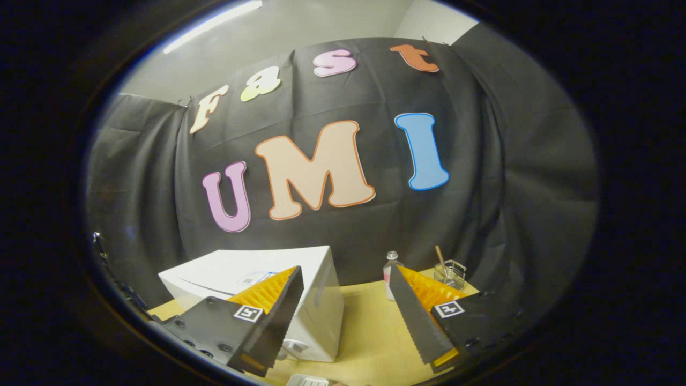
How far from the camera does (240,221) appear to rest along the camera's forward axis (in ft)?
1.883

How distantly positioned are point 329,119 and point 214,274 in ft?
2.004

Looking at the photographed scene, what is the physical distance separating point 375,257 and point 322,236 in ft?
0.645

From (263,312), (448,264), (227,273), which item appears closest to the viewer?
(263,312)

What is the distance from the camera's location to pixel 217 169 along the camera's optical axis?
0.579m

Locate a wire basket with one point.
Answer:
[450,274]

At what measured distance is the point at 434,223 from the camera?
524mm

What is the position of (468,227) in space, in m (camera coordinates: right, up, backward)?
(0.470, -0.129, -0.523)

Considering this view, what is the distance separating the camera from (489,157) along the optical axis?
0.485 m

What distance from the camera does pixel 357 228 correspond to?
0.538 metres

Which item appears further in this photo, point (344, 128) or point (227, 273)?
point (344, 128)

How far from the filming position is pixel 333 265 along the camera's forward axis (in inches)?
16.08

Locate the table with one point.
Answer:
[364, 332]

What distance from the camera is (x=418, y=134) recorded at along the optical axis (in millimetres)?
501

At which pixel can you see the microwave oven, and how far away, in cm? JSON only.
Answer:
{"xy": [252, 270], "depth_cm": 30.1}

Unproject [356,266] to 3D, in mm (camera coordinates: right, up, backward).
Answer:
(40, -271, -551)

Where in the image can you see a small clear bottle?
(387, 268)

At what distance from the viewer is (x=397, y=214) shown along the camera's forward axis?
527mm

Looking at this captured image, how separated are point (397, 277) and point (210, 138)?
0.910 m

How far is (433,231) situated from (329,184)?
39.6 cm

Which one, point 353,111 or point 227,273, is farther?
point 353,111
